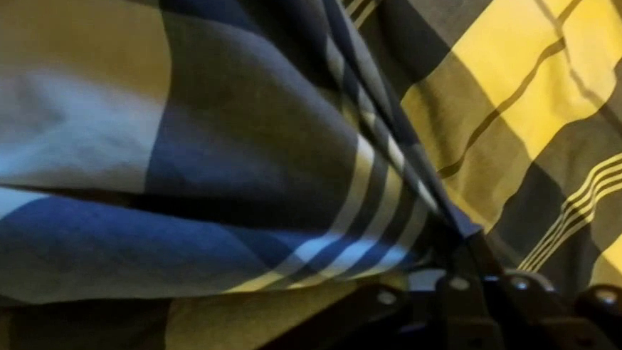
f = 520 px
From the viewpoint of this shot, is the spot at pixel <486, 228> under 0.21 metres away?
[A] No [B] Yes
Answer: A
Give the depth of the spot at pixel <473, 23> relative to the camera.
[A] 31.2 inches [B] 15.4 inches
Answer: B
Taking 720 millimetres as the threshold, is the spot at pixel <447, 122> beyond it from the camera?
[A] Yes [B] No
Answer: B
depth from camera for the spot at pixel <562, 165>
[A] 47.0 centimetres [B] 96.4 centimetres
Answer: A
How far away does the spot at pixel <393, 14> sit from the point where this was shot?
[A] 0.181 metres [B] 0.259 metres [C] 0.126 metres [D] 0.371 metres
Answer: D
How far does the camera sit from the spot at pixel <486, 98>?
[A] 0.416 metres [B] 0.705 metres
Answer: A
